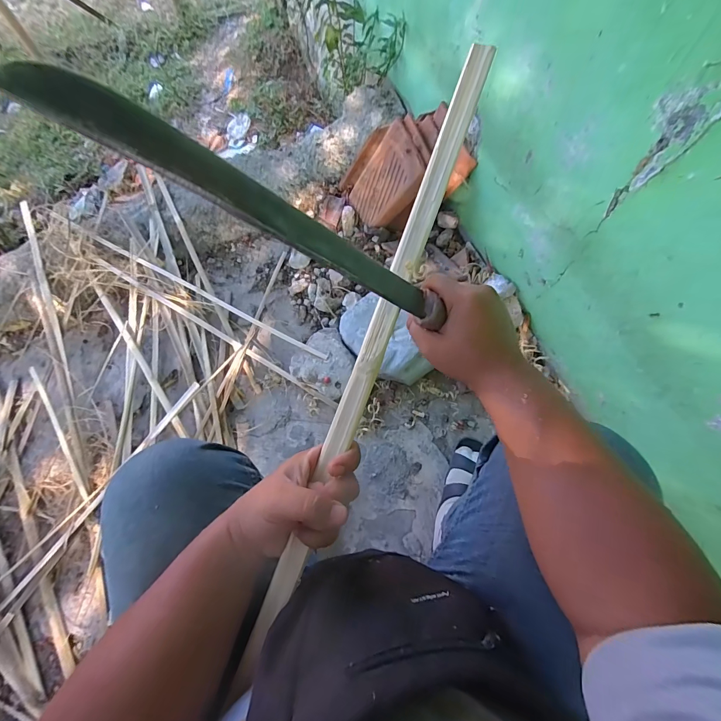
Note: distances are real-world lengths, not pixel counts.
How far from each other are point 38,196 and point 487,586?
7.445ft

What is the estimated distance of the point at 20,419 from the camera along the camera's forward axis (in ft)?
2.899

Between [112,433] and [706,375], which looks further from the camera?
[112,433]

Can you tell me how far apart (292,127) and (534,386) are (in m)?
1.773

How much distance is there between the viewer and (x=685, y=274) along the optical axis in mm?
482

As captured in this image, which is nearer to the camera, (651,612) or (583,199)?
(651,612)

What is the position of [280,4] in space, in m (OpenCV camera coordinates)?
(-0.437, -1.933, 1.983)

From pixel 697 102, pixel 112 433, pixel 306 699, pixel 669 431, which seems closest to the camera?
pixel 306 699

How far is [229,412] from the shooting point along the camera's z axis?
872 mm

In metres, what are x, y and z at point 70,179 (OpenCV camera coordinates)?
(-1.325, -0.828, 1.670)

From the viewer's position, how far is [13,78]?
0.498ft

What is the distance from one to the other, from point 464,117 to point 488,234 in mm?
592

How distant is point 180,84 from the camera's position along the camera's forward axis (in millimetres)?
2001

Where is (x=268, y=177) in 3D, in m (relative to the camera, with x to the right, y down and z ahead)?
(-0.266, -0.531, 1.061)

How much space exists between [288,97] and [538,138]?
165.8cm

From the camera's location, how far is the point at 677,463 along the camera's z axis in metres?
0.591

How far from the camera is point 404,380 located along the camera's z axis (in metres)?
0.838

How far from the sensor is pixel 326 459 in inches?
12.95

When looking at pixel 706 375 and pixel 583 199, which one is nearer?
pixel 706 375

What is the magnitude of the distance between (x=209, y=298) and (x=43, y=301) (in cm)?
43.1

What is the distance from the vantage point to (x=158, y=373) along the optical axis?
912mm

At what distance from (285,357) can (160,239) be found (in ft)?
1.598

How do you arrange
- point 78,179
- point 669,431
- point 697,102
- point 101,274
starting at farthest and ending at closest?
point 78,179, point 101,274, point 669,431, point 697,102
